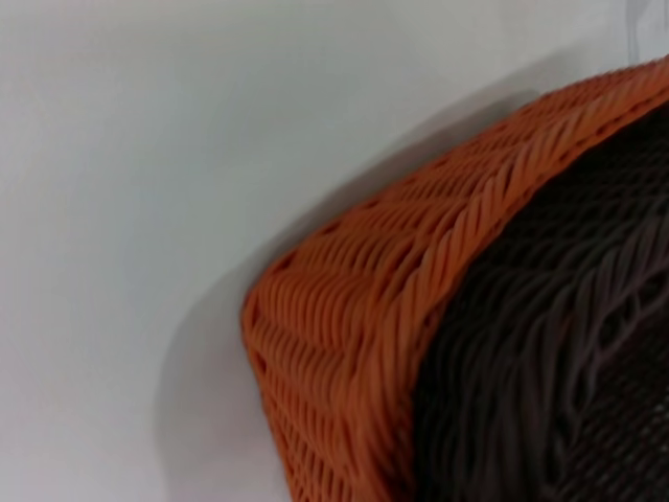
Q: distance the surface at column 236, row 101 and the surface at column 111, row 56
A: Approximately 4 cm.
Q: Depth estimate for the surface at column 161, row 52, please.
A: About 18 cm from the camera.
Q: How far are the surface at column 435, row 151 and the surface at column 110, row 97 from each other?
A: ~16 cm
